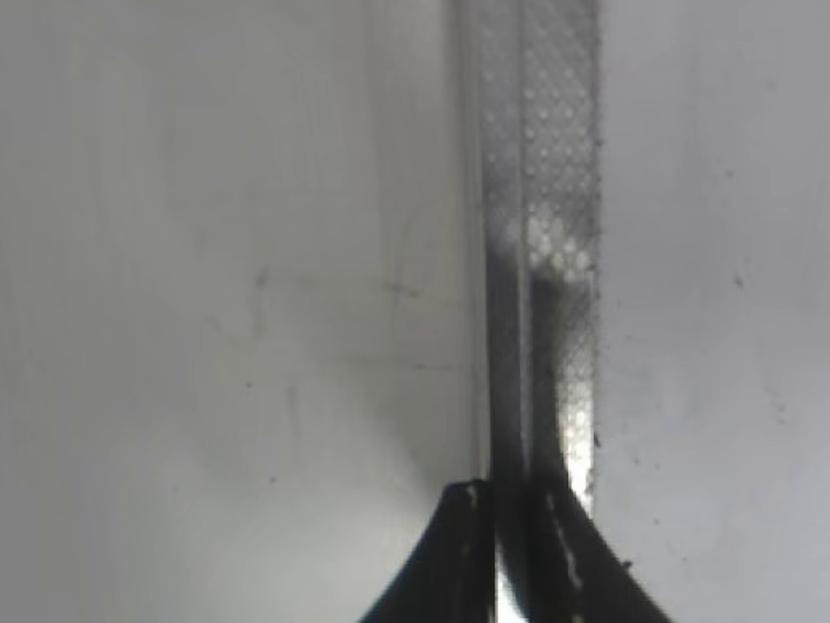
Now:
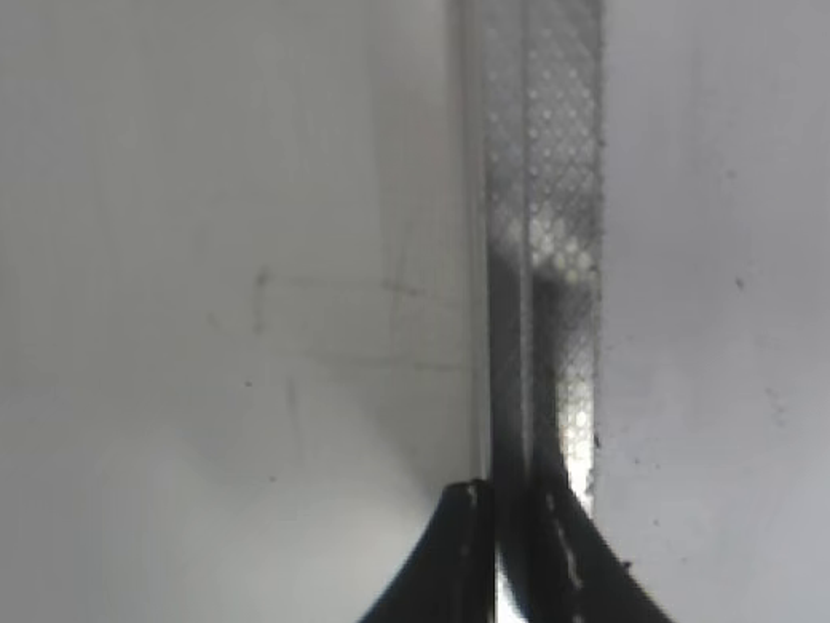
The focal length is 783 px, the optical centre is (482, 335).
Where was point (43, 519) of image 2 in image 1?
[51, 518]
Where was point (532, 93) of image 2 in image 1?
[529, 93]
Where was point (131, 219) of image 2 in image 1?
[131, 223]
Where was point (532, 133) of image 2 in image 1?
[529, 133]
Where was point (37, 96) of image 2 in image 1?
[37, 103]
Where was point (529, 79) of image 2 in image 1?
[521, 79]
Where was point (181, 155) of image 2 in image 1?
[178, 159]
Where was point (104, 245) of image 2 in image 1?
[105, 248]
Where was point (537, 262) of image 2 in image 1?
[535, 262]
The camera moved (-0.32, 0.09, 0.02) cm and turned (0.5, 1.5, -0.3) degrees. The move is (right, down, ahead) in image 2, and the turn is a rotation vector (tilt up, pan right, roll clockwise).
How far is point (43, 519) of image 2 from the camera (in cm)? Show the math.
Same point in image 1: (51, 518)
Lens distortion: small
With the camera's turn undone = (51, 518) rotated by (-0.5, -1.5, 0.3) degrees = (22, 526)
Parallax in x = 22 - 43 = -21 px
Pixels from centre = 22 - 482 = -460 px
Depth = (focal length * move right - pixels from centre * move ahead) / parallax = (783 * (-0.32) - (-460) * 0.02) / (-21) = (-250.56 - (-9.2)) / (-21) = -241.36 / (-21) = 11.5 cm
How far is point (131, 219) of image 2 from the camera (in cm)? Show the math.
Same point in image 1: (131, 223)
Lens distortion: small
With the camera's turn undone = (131, 223) rotated by (-0.5, -1.5, 0.3) degrees = (107, 227)
Parallax in x = 107 - 131 = -24 px
Pixels from centre = 107 - 482 = -375 px
Depth = (focal length * move right - pixels from centre * move ahead) / parallax = (783 * (-0.32) - (-375) * 0.02) / (-24) = (-250.56 - (-7.5)) / (-24) = -243.06 / (-24) = 10.1 cm
